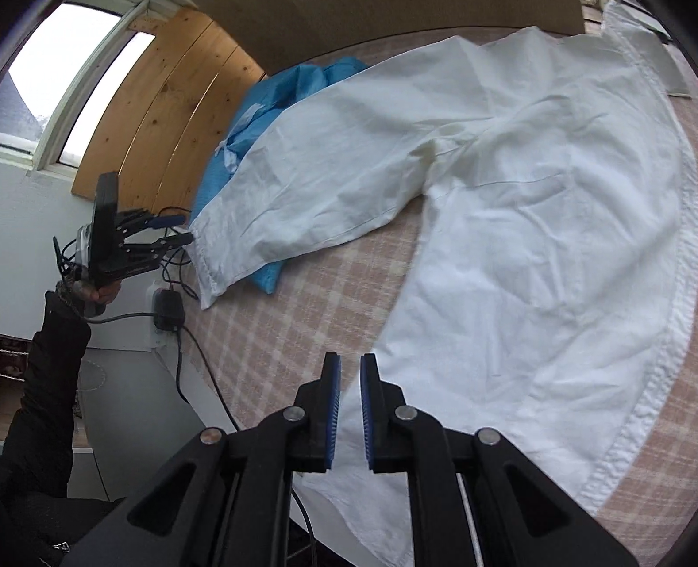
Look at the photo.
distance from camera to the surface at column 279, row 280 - 0.28 m
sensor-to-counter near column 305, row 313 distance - 0.25 m
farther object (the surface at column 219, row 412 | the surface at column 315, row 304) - The surface at column 219, row 412
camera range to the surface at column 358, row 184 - 0.21 m
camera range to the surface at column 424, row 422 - 0.07 m
